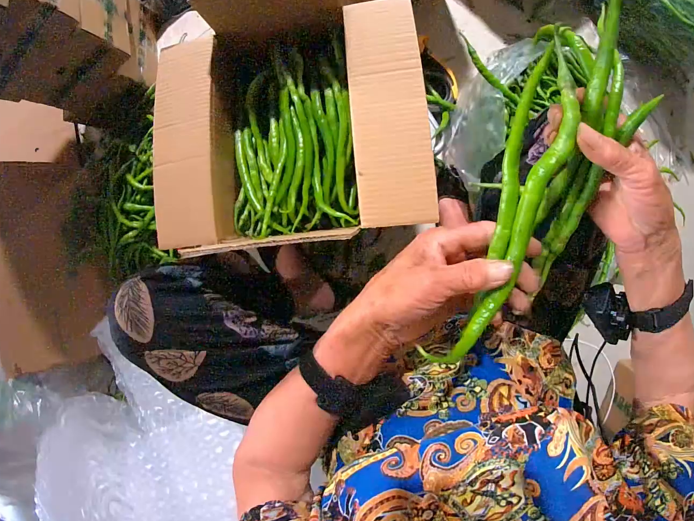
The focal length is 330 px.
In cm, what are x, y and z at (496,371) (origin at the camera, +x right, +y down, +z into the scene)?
(14.9, 11.4, 29.5)

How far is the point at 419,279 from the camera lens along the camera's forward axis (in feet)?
0.747

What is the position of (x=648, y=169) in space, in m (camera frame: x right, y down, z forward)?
(0.196, -0.060, 0.142)

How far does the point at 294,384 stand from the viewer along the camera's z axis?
0.880ft

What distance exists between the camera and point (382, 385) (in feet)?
1.049

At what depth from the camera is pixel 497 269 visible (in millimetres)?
213

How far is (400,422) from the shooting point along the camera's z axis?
283 mm

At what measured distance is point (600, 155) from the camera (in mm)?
160

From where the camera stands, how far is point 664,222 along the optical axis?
151mm

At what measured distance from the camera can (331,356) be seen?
25.9cm

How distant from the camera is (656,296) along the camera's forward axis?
18.0 cm

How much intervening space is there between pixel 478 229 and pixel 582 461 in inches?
7.79

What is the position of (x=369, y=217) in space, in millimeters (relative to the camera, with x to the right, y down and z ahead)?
(24, -47, 364)
